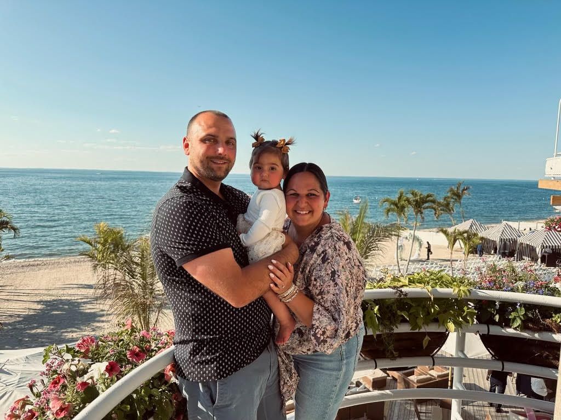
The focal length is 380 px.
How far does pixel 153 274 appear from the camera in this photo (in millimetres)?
10562

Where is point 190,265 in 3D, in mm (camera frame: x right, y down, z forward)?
(-358, 223, 1511)

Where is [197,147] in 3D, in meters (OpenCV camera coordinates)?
(-0.42, -0.31, 1.90)

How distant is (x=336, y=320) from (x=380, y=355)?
903 mm

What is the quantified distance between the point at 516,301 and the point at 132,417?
2218mm

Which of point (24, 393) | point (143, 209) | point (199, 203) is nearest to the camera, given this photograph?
point (199, 203)

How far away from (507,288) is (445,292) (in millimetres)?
952

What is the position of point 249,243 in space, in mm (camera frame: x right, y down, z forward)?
(-154, 165, 1882)

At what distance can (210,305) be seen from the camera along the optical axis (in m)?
1.63

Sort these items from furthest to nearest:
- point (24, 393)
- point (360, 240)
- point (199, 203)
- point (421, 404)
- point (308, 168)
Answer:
point (360, 240)
point (24, 393)
point (421, 404)
point (308, 168)
point (199, 203)

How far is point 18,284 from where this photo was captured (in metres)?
26.0

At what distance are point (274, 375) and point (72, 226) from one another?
61258 mm

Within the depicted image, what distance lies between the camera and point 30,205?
7706 cm

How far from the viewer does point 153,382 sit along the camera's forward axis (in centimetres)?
163

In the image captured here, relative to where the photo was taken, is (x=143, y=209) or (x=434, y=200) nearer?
(x=434, y=200)

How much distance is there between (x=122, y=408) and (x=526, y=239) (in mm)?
33590

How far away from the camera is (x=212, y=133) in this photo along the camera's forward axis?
1.90m

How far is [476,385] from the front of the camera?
6.25 m

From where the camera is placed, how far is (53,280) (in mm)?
27094

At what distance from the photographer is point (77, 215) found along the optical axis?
66.2 m

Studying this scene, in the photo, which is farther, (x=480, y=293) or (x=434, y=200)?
(x=434, y=200)

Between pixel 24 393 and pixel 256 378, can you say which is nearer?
pixel 256 378

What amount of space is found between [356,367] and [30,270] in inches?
1363
